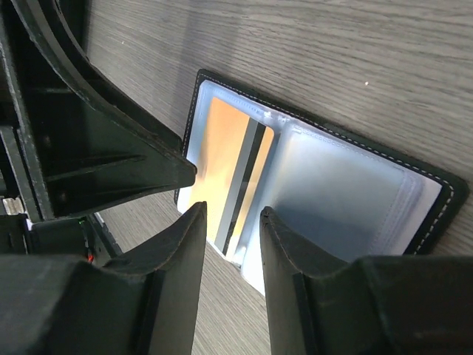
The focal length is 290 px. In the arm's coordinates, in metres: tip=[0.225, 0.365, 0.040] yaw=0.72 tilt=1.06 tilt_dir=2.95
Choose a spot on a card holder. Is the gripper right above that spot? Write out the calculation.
Card holder: pixel (366, 199)
Where the gripper would land: (251, 208)
Offset right in the image ~ 0.061 m
Offset up in the image ~ 0.014 m
Image right, in the arm's axes = (cos(yaw), sin(yaw)) = (cos(0.72), sin(0.72)) = (0.752, 0.659)
Image up, in the arm's axes = (-sin(yaw), cos(yaw)) = (-0.659, 0.752)
Move = offset right * image right + offset up * image up = 0.061 * (0.752, 0.659) + 0.014 * (-0.659, 0.752) = (0.037, 0.051) m
New position = tip + move = (0.225, 0.365) + (0.037, 0.051) = (0.262, 0.416) m
Length of the move = sqrt(0.037**2 + 0.051**2) = 0.063 m
Lined up (within 0.02 m)? 0.063 >= 0.02, so no
